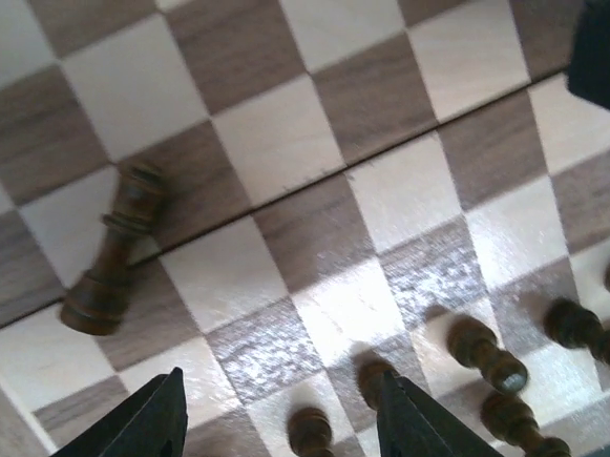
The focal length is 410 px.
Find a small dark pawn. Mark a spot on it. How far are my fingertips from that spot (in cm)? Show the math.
Where the fingertips would meet: pixel (283, 397), depth ≈ 9.6 cm
Small dark pawn: pixel (574, 326), depth ≈ 13.6 cm
Forward = object depth − fingertip depth = 13.6 − 9.6 = 4.0 cm
Right of the fingertips ≈ 9.7 cm
Down from the fingertips ≈ -0.9 cm
Distance = √(forward² + right² + down²) = √(4.0² + 9.7² + (-0.9)²) = 10.5 cm
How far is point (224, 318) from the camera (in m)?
0.131
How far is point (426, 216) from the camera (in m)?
0.130
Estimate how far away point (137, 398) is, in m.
0.076
